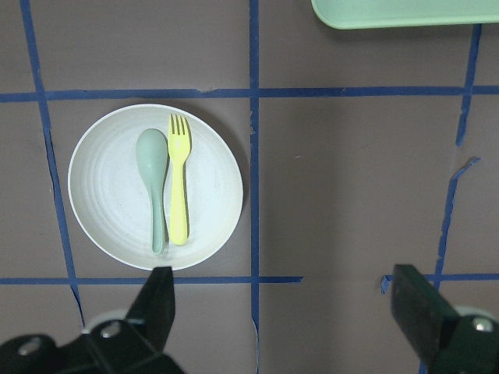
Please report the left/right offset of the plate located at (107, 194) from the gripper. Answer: left 19.6 cm
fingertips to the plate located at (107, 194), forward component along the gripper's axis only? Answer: around 27.6 cm
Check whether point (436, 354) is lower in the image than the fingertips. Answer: yes
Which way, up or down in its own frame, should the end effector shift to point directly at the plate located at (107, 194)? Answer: down
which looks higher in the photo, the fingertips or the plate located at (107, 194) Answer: the plate located at (107, 194)
